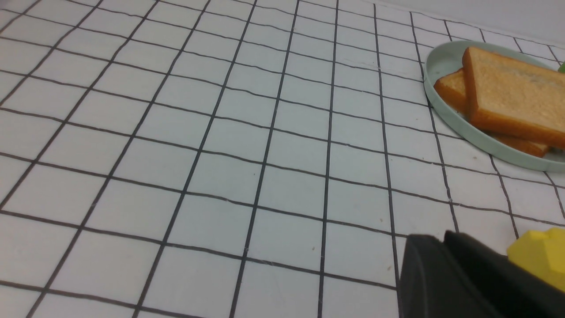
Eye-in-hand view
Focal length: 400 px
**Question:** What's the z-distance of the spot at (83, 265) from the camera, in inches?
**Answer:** 8.3

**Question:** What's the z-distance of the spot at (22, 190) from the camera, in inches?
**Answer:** 9.2

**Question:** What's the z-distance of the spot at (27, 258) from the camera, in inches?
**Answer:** 8.2

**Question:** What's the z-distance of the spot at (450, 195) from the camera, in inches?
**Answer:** 11.8

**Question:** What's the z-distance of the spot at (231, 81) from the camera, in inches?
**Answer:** 13.6

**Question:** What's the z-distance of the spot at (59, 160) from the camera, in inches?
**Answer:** 10.0

